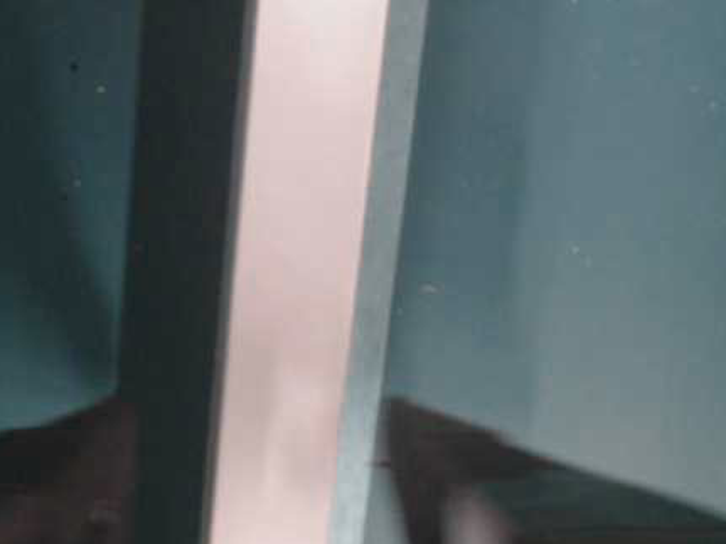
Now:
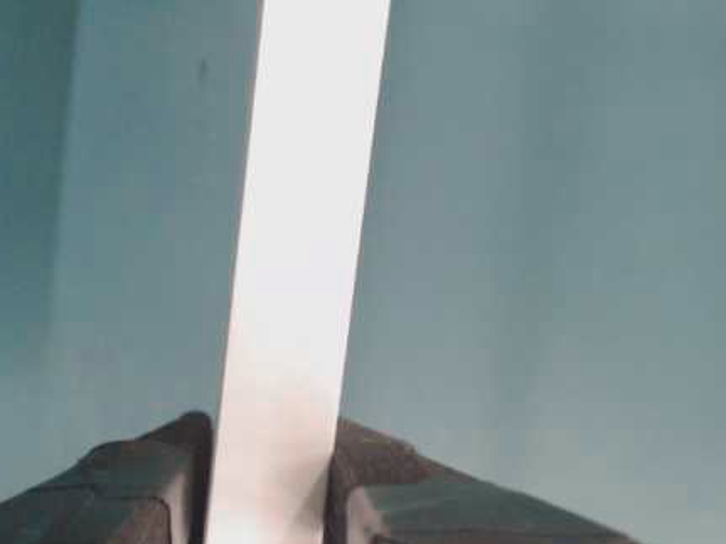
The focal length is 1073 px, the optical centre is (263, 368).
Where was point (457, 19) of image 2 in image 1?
out of view
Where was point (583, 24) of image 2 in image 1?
out of view
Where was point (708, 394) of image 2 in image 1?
out of view
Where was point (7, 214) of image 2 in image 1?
out of view
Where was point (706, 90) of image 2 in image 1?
out of view
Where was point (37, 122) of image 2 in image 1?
out of view
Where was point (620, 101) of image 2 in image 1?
out of view
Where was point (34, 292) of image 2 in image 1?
out of view
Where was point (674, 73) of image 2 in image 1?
out of view
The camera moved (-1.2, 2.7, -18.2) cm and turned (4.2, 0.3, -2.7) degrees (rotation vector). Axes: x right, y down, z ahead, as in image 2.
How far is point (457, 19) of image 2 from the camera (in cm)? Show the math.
Same point in image 1: out of view, so can't triangulate
Depth by eye: about 32.9 cm
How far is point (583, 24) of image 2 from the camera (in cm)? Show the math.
Same point in image 1: out of view, so can't triangulate
Depth by eye: about 33.0 cm
